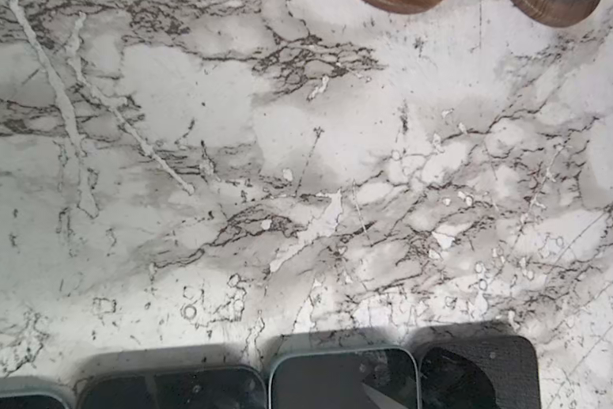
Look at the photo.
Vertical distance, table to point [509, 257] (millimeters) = 0
